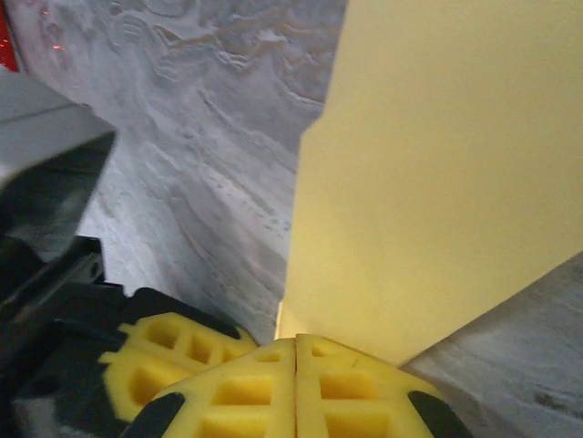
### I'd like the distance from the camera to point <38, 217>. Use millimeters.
Estimated at 76 millimeters.

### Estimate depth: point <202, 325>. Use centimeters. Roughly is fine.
Depth: 12 centimeters.

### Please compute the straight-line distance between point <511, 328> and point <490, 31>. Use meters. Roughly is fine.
Estimated: 0.06 meters.

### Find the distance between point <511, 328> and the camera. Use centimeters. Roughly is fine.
7 centimeters.

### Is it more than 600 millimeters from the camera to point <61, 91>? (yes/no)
No

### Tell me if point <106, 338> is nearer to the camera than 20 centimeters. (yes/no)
Yes

